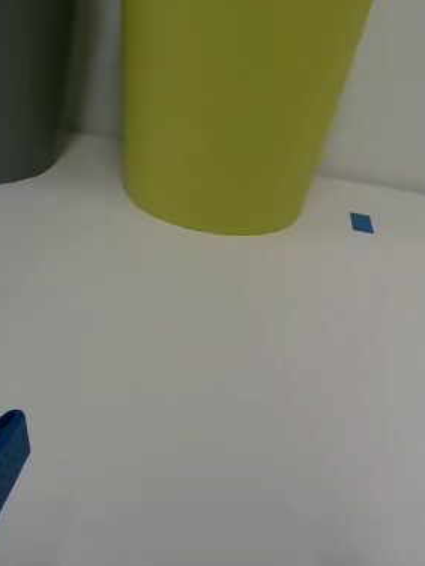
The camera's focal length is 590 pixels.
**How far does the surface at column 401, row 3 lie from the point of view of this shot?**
51.0 cm.

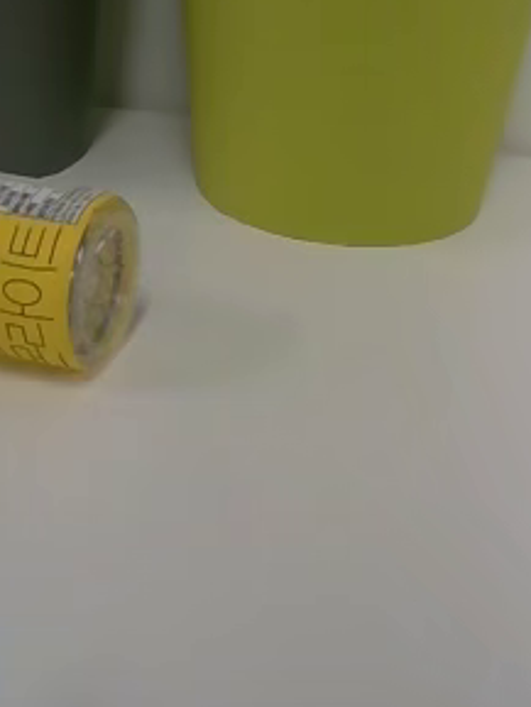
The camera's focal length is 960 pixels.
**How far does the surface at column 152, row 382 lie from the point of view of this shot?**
35.2 cm.

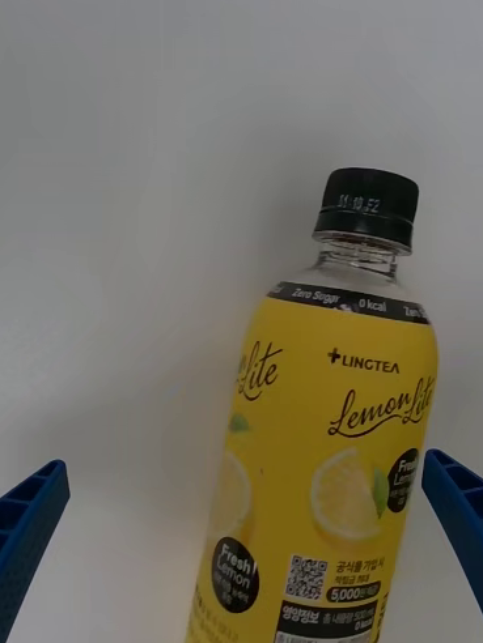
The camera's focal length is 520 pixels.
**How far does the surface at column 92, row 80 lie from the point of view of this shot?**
17.2 cm.

